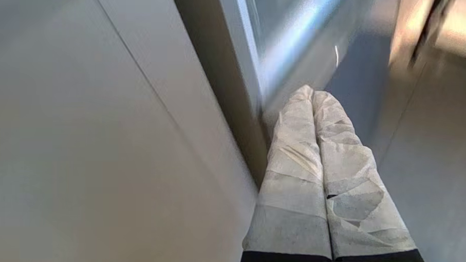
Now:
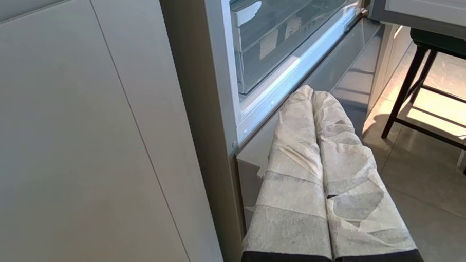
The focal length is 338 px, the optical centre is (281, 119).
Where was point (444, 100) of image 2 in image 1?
out of view
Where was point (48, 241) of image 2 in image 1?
[100, 222]
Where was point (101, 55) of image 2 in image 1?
[112, 46]
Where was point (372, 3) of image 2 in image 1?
out of view
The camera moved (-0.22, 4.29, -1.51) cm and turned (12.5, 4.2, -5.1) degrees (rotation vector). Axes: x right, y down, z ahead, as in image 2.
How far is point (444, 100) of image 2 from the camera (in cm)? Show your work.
Match in image 1: out of view, so can't triangulate
Depth by eye: about 178.8 cm
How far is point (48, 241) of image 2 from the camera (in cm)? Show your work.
Match in image 1: (100, 222)
Lens distortion: small
With the camera's turn undone = (100, 222) rotated by (-12.5, -4.2, 5.1) degrees = (34, 296)
Parallax in y = 296 - 241 = 55 px
Pixels from centre = 296 - 119 = 177 px
Depth = (focal length * move down - pixels from centre * move ahead) / parallax = (338 * 4.29 - 177 * (-1.51)) / 55 = (1450.02 - (-267.27)) / 55 = 1717.29 / 55 = 31.2 cm
